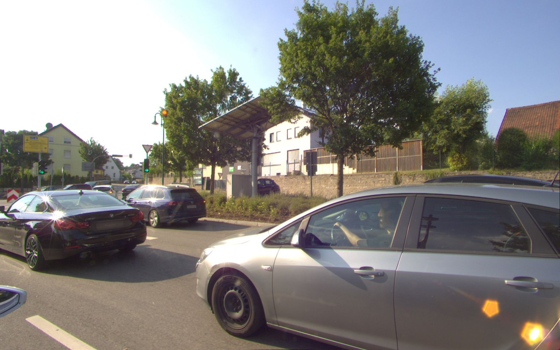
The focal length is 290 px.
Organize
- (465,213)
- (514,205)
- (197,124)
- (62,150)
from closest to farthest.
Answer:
(514,205) → (465,213) → (197,124) → (62,150)

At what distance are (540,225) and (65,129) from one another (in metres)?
74.4

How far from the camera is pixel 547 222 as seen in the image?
69.9 inches

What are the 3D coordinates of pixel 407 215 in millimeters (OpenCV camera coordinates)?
(1007, 272, 2278)

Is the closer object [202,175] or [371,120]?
[371,120]

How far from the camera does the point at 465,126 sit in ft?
60.8

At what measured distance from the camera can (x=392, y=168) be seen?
25473 mm

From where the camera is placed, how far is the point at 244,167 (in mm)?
56188

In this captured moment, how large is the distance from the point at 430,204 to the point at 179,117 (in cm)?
1560

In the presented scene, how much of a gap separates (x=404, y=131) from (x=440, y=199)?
7.89m

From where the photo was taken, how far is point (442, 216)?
6.70 feet

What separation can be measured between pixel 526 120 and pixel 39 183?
6781 cm

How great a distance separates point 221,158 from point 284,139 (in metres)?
23.3

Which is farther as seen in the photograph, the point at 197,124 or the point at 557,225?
the point at 197,124

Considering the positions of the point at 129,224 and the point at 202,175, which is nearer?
the point at 129,224

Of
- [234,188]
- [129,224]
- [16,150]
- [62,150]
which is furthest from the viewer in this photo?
[62,150]

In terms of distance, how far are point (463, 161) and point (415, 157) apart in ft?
12.8

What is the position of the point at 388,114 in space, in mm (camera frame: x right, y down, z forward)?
(3385, -1994, 8990)

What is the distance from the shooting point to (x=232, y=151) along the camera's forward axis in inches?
772

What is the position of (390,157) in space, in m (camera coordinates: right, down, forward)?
(9.89, -1.93, 25.70)

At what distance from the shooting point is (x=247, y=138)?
17237 mm

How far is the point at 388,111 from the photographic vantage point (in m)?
9.00

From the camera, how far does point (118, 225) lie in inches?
215
